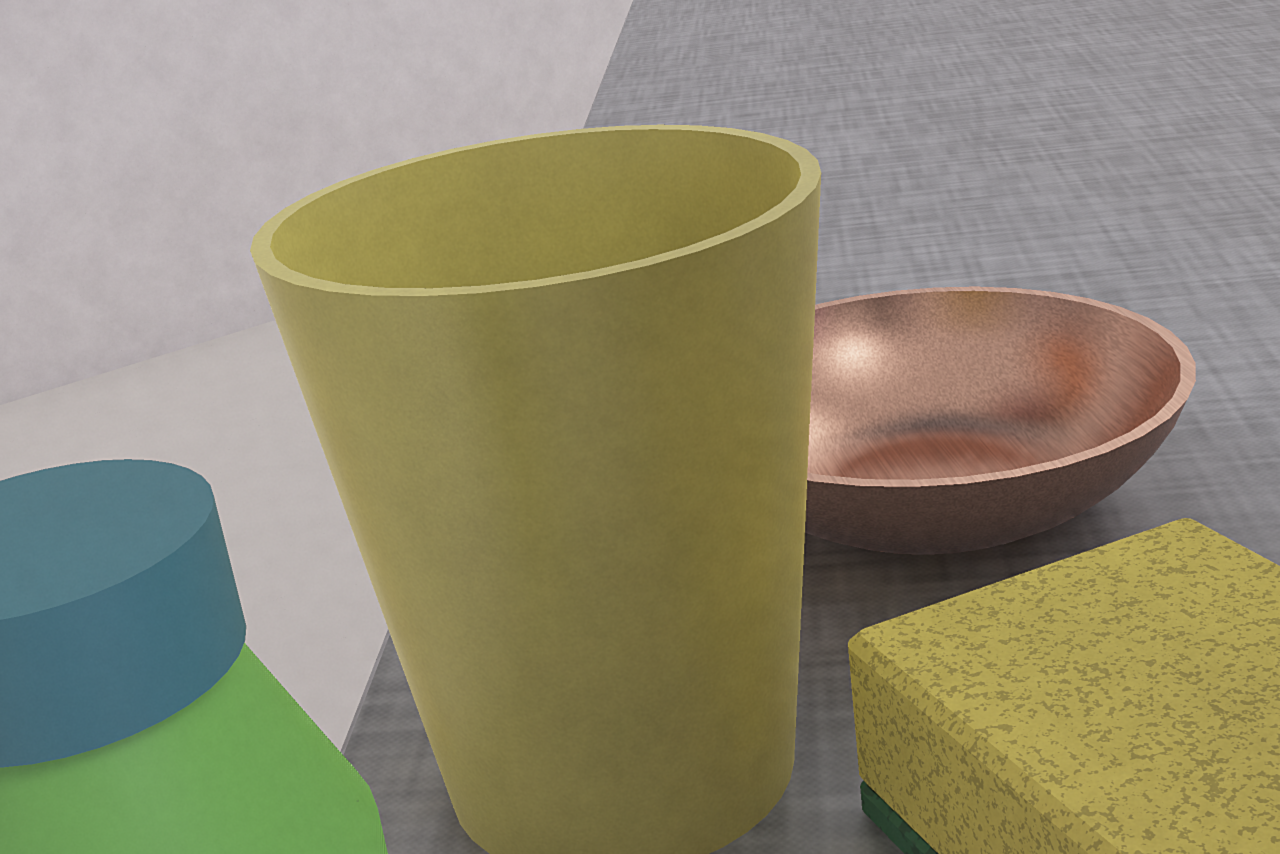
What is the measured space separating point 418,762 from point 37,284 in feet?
9.746

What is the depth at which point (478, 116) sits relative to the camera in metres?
3.481

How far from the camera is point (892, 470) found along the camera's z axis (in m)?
0.387

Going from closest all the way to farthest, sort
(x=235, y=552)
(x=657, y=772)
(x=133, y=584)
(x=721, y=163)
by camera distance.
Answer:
(x=133, y=584)
(x=657, y=772)
(x=721, y=163)
(x=235, y=552)

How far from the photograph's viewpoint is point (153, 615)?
133 millimetres

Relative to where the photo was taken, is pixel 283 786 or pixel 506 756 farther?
pixel 506 756

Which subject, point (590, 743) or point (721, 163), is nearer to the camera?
point (590, 743)

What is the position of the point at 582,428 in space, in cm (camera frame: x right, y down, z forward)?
(-0.8, 0.0, 22.8)

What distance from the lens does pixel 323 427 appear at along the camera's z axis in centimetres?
24.9

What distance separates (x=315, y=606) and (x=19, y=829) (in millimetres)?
2111

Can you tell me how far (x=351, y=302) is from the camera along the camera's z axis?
225 mm

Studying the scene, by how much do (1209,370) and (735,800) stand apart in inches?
8.53

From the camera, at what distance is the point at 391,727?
32.0 centimetres

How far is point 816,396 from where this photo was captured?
0.409 m

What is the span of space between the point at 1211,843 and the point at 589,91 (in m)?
3.502

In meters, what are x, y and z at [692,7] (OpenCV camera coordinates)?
(0.033, -0.261, 1.034)

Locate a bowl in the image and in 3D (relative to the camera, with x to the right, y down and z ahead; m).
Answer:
(980, 413), at (0.083, -0.003, 0.404)

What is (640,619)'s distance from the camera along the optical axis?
0.245m
